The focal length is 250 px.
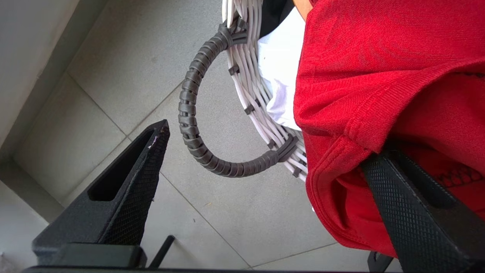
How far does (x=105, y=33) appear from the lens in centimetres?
59.0

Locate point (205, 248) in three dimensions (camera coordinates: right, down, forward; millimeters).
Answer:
(-129, 383, 859)

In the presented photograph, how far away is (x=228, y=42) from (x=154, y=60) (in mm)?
456

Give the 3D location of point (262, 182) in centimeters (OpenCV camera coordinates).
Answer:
(5.2, 12.4, 67.4)

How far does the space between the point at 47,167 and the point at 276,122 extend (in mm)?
991

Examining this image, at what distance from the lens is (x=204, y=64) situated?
182mm

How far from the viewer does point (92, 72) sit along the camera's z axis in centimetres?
65.2

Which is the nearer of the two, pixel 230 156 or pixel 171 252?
pixel 230 156

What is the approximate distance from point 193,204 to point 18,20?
58.4 cm

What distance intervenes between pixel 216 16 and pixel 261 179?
404 millimetres

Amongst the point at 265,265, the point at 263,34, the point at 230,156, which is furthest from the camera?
the point at 265,265

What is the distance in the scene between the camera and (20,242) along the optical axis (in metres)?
0.891

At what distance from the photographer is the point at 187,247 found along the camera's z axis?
2.903ft

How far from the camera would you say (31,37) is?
45.9 cm

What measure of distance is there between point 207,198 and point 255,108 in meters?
0.572

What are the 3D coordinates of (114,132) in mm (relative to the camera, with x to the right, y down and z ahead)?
(-375, -13, 731)

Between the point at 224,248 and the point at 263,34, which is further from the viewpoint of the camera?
the point at 224,248

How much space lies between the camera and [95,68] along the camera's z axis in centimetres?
64.4

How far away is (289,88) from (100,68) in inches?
23.52

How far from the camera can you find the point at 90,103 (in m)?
0.707

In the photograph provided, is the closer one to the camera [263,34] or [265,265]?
[263,34]

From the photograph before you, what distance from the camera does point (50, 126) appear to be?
0.788m

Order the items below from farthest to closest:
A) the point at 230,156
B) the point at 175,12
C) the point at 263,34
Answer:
the point at 230,156, the point at 175,12, the point at 263,34
